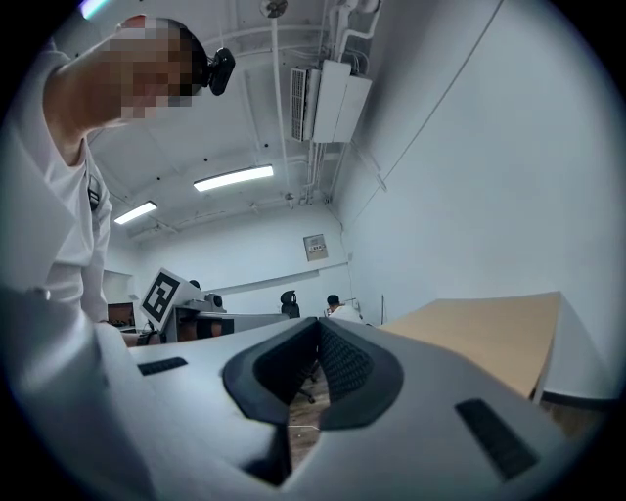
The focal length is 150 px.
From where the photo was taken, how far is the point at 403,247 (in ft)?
4.84

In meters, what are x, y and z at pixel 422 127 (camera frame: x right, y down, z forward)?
(0.847, -0.956, 0.825)

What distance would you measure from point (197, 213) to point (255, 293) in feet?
7.13

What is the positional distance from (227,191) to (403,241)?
10.445ft

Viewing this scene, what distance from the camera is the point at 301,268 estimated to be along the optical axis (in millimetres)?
3023

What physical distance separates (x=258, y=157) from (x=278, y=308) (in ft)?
9.32

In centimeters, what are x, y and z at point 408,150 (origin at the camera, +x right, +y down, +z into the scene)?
(83.3, -87.6, 105.6)

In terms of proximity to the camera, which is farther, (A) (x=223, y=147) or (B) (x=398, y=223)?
(A) (x=223, y=147)

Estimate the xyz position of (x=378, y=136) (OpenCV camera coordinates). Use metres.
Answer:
(0.717, -1.278, 1.388)

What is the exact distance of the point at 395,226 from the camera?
5.039ft

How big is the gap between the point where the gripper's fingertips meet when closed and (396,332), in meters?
0.98

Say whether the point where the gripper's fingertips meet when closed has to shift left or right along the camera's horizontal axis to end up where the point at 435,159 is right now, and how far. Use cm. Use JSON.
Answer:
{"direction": "right", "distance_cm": 91.5}

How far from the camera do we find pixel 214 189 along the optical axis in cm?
249.2

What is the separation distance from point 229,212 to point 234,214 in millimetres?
130

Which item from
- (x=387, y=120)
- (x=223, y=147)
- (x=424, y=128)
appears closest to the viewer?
(x=424, y=128)

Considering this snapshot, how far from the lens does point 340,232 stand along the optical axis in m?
3.26

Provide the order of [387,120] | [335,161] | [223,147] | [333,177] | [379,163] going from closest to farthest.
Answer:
[387,120] < [379,163] < [223,147] < [335,161] < [333,177]

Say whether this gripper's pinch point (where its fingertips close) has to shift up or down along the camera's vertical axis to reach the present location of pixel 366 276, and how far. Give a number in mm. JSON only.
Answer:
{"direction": "down", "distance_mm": 459}

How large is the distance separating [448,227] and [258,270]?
10.051 ft

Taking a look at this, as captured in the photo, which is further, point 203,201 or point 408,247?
point 203,201

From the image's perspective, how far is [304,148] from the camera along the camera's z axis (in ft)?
7.18

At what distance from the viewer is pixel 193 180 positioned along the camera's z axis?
213.2cm

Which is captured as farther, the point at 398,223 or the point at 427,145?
the point at 398,223

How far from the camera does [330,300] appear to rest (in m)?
2.12

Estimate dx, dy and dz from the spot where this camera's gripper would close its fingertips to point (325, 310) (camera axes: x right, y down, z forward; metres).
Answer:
(0.205, 1.250, 2.797)

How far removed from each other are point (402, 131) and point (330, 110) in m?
0.78

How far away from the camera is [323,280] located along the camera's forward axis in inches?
118.96
